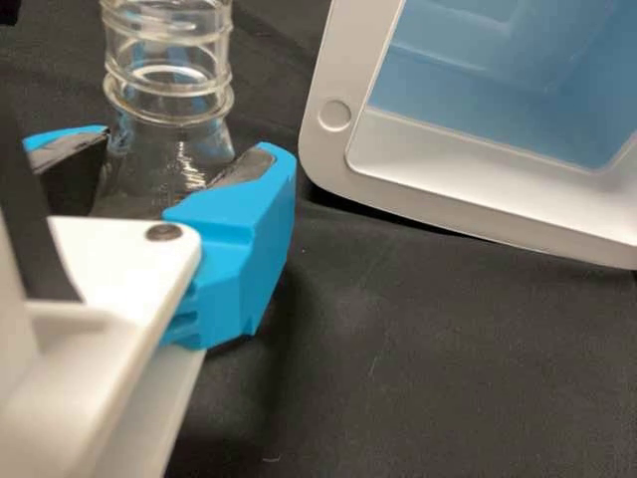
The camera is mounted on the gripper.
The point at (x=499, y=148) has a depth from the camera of 327 mm.
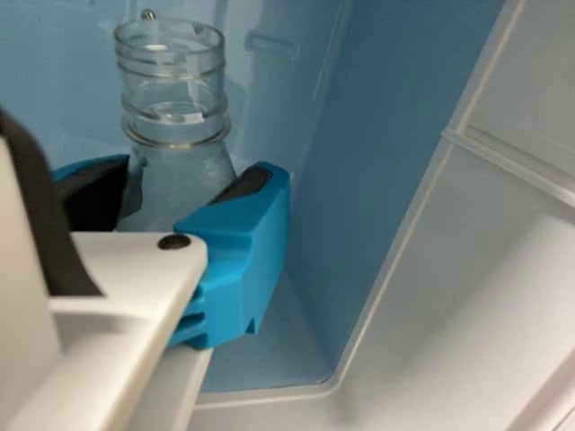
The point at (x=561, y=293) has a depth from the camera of 125 mm.
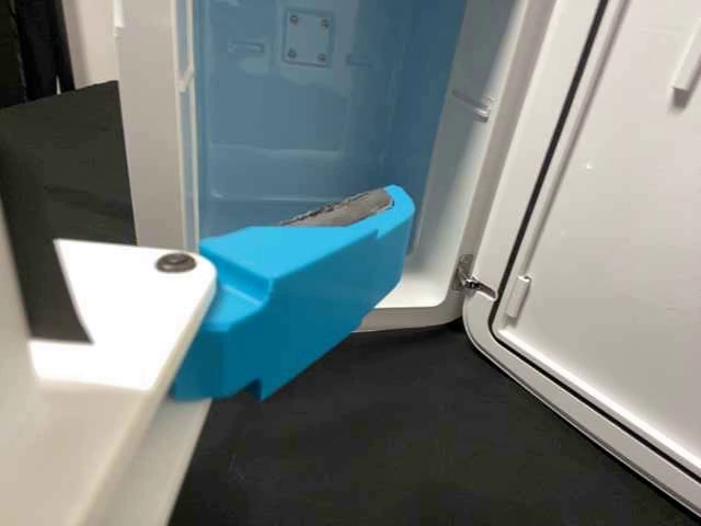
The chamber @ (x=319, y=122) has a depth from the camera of 507 mm.
